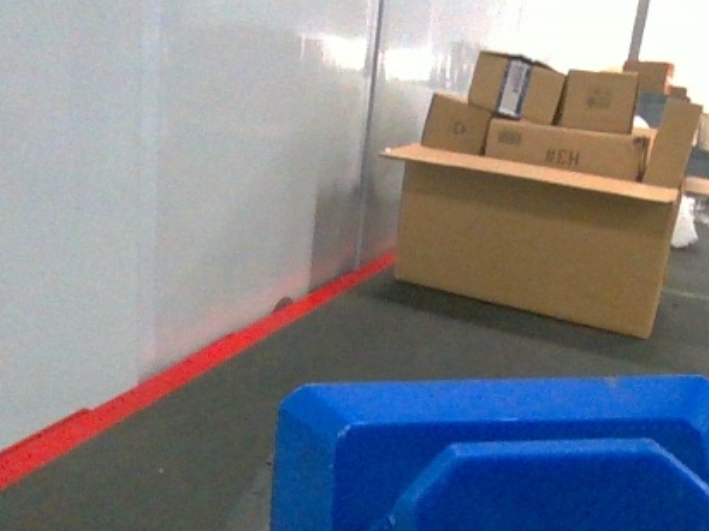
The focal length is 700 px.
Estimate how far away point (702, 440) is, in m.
0.069
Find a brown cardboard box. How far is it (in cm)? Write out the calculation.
Position in the image: (601, 100)
Edge pixels: (563, 95), (636, 104)
Span in the image = √((636 − 563)² + (104 − 95)²) = 74 px
Physical span ≈ 12.0 cm
Depth = focal length × physical span ÷ span in the image = 700 × 12.0 ÷ 74 = 113.5 cm
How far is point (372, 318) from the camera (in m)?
1.094
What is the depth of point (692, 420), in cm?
7.0
